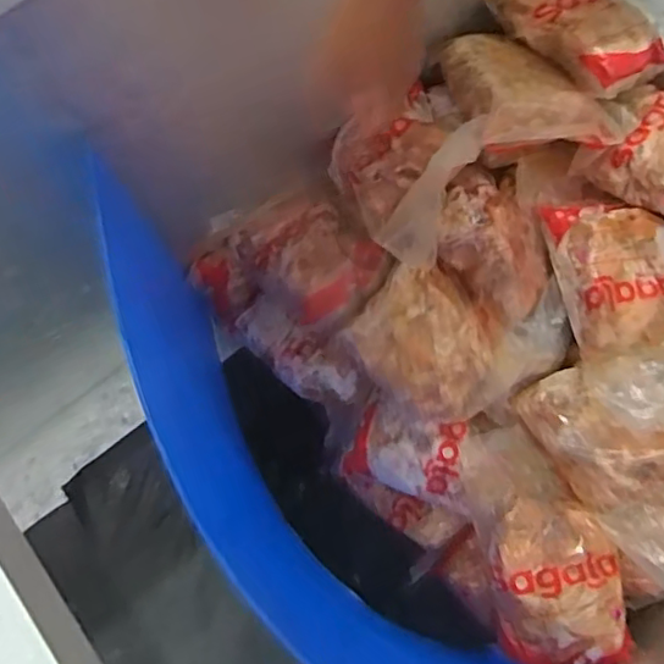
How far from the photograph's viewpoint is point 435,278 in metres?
0.839

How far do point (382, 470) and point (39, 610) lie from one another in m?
0.588

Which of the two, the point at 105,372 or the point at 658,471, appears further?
the point at 105,372

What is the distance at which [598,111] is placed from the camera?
811 mm

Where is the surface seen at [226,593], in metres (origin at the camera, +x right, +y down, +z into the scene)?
(-0.150, 0.376, 1.047)

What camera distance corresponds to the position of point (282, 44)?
3.069 ft

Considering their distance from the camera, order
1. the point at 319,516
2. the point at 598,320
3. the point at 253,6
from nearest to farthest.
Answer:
1. the point at 598,320
2. the point at 253,6
3. the point at 319,516

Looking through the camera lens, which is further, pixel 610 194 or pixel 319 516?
pixel 319 516

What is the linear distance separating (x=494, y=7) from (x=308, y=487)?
710 mm

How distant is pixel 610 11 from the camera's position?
0.827 metres

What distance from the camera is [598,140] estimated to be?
31.31 inches

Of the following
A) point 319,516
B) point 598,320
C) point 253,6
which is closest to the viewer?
point 598,320

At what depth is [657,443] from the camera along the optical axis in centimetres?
81.0

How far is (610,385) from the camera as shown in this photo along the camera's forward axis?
31.69 inches

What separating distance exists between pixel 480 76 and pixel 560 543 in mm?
560

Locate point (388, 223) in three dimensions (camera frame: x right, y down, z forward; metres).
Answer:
(0.066, -0.125, 0.797)

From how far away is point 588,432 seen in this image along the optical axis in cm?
82.3

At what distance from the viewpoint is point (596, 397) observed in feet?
2.648

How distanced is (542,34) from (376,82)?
0.420m

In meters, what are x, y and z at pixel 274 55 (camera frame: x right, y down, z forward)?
(-0.079, -0.381, 0.946)

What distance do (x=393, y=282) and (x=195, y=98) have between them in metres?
0.399

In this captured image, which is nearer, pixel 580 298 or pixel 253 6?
pixel 580 298

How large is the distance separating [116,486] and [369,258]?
1.718 feet
